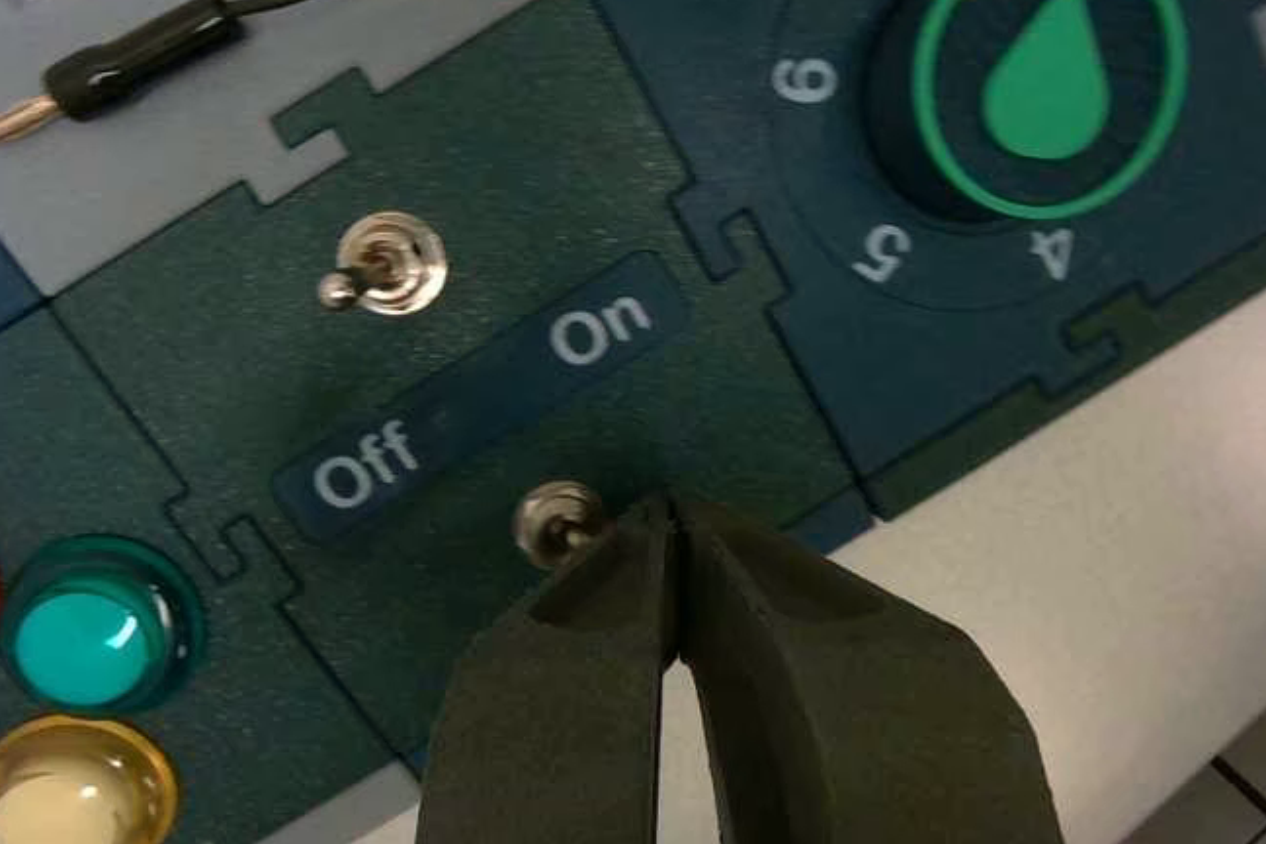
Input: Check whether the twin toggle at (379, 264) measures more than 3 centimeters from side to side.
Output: No
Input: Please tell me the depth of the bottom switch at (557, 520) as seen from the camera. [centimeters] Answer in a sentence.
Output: The bottom switch at (557, 520) is at a depth of 14.5 centimeters.
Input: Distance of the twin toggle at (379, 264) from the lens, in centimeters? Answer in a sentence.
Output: Relative to the camera, the twin toggle at (379, 264) sits at a depth of 13.3 centimeters.
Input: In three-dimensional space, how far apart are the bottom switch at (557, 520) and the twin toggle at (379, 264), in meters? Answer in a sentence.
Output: Measured point to point, the bottom switch at (557, 520) and the twin toggle at (379, 264) are 0.051 meters apart.
